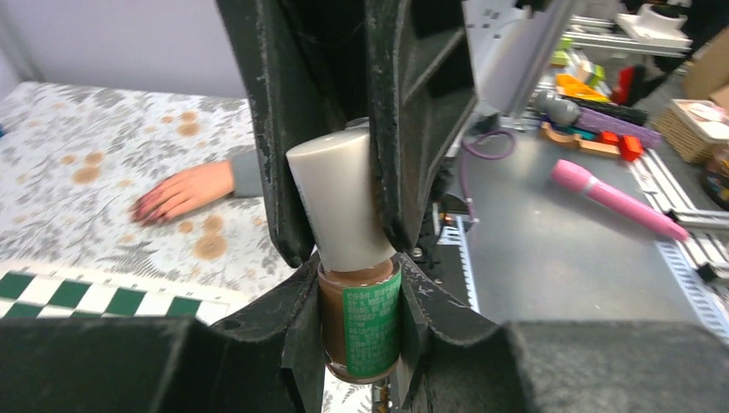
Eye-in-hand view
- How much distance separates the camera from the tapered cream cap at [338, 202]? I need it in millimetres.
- 88 mm.
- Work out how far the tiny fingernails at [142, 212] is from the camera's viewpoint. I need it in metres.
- 0.543 m.
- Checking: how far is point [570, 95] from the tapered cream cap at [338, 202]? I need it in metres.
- 0.920 m.
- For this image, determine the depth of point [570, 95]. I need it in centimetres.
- 83.5 cm.
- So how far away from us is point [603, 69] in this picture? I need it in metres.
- 0.938 m.
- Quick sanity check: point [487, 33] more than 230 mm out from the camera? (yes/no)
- Yes.
